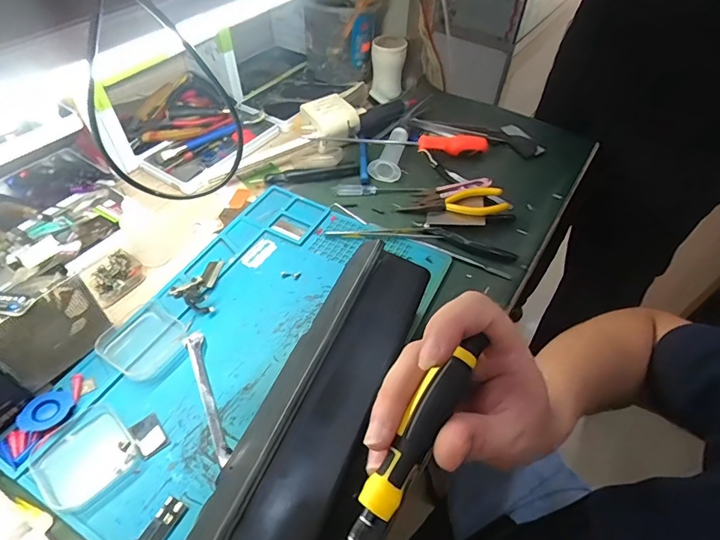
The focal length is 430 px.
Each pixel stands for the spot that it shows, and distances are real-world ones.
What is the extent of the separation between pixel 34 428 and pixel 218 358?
0.145 m

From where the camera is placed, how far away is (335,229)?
1.656 ft

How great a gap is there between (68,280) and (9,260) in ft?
0.614

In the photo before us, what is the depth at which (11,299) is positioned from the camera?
1.049ft

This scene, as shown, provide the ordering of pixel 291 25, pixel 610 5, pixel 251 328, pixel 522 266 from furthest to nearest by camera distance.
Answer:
pixel 291 25, pixel 610 5, pixel 522 266, pixel 251 328

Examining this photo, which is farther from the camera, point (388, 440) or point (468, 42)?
point (468, 42)

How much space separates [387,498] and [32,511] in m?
0.285

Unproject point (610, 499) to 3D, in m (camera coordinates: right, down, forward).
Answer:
(0.212, 0.194, 0.361)

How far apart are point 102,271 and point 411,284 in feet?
1.035

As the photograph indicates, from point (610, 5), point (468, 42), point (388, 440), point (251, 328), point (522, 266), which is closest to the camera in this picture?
point (388, 440)

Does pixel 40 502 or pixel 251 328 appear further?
pixel 251 328

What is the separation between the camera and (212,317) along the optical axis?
1.391 ft

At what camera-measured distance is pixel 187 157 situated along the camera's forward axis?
59.6 centimetres

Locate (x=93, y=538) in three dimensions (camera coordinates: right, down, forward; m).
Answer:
(-0.188, 0.189, 0.301)

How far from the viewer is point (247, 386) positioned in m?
0.378

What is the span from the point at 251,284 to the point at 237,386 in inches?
4.53

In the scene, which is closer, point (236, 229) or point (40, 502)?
point (40, 502)

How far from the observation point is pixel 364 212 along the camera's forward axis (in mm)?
527

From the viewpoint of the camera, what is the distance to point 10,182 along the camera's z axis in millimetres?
536

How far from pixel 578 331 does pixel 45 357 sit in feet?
1.490

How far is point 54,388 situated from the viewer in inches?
14.46

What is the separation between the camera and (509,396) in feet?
0.721

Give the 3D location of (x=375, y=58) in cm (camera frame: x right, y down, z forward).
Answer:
(2.5, -33.8, 68.3)
